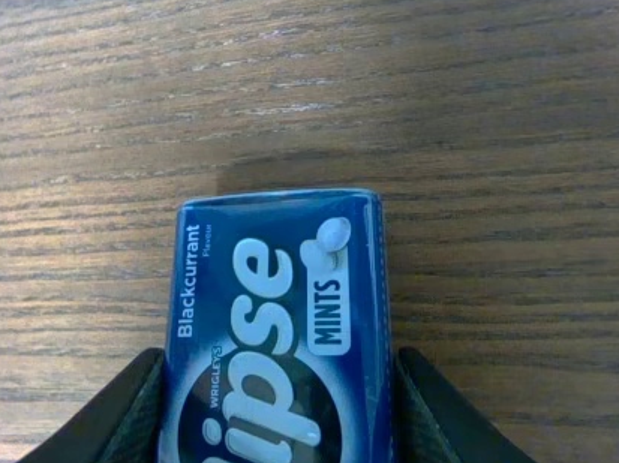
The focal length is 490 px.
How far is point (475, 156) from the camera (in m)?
0.105
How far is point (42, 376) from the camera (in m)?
0.120
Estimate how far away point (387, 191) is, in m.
0.108
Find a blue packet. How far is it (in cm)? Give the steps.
Pixel: (279, 342)
Opposite edges: (168, 330), (388, 330)
Apparent size = 388 - 168 = 220 px
Physical size ~ 3.8 cm
Depth = focal length * physical size / apparent size = 490 * 3.8 / 220 = 8.5 cm
